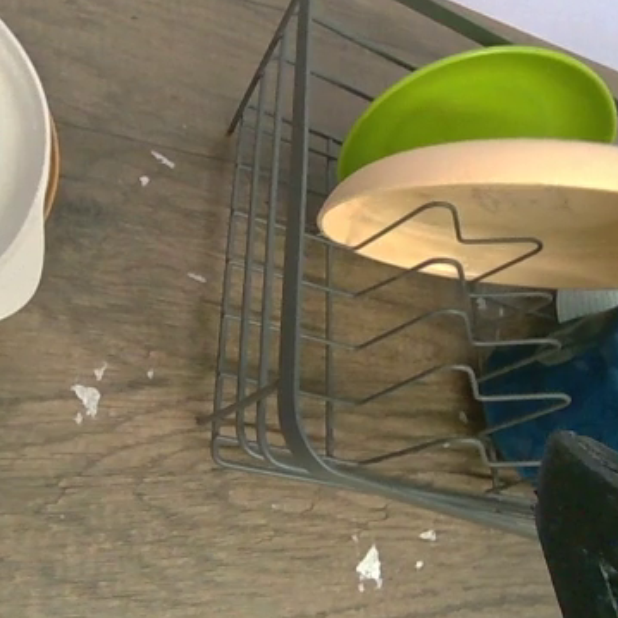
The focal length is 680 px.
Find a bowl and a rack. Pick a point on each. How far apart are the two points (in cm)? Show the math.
Bowl: at (494, 92), depth ≈ 35.3 cm
Rack: at (348, 379), depth ≈ 37.2 cm
Gap across the image ≈ 17.1 cm
Depth gap = 37.2 - 35.3 = 1.9 cm
Straight-line distance = √(gap across the image² + depth gap²) = √(17.1² + 1.9²) = 17.2 cm
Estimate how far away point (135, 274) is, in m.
0.339
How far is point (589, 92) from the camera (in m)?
0.344
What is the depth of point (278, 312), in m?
0.369
